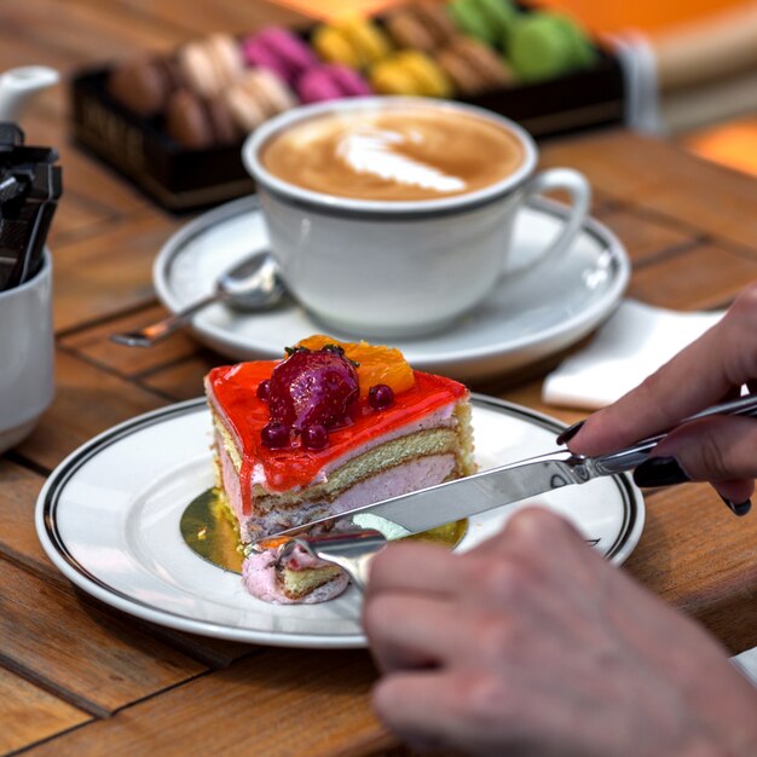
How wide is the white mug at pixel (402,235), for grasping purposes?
0.115 m
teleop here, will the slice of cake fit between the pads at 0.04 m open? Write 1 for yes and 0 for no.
0
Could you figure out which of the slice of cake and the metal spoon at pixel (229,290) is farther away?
the metal spoon
